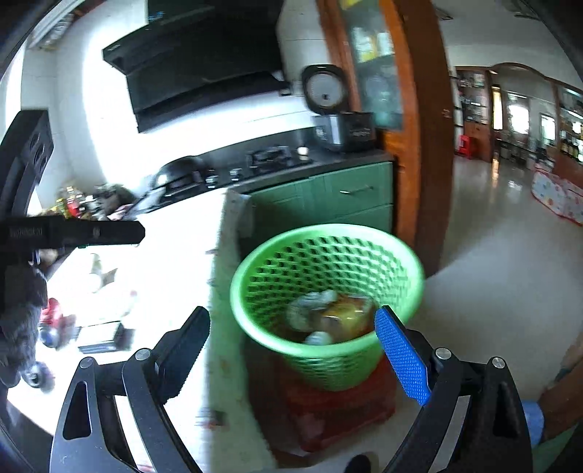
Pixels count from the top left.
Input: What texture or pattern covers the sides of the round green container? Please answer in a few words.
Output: Rows of small perforations
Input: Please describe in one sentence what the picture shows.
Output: The picture shows a kitchen area in which a green perforated basket holding a few items sits beside a bright white tabletop, with black gripper parts in the foreground and green cabinets and a dark range hood behind.
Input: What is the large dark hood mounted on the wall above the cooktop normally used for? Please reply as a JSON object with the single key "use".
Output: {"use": "drawing away smoke, steam and cooking odours"}
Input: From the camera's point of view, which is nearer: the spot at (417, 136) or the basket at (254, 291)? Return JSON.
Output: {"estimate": "basket at (254, 291)"}
